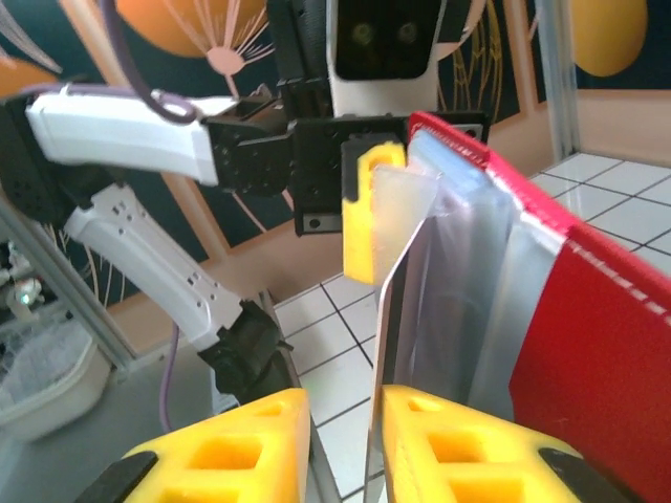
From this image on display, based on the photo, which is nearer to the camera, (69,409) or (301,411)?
(301,411)

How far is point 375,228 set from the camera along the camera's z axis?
5.40 inches

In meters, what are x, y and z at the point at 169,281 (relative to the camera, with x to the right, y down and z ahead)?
(-0.176, 0.027, 0.439)

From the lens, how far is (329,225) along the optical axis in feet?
0.737

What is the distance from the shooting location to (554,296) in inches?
2.87

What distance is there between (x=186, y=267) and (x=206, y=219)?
318mm

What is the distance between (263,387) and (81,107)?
34.5cm

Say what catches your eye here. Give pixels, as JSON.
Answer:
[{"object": "thin grey sheet", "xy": [384, 335]}]

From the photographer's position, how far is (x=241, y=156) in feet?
0.953

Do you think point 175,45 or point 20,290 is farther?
point 20,290

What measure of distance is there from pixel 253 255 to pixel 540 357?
755 millimetres

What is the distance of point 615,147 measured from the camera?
32.33 inches

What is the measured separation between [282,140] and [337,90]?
0.082m

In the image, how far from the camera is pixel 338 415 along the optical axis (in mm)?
503

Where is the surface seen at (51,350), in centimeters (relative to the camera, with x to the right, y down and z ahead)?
(-51.4, 17.2, 74.3)

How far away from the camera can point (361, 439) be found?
46.3cm

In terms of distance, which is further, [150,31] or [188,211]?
[188,211]

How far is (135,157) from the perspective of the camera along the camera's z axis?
34.1 centimetres
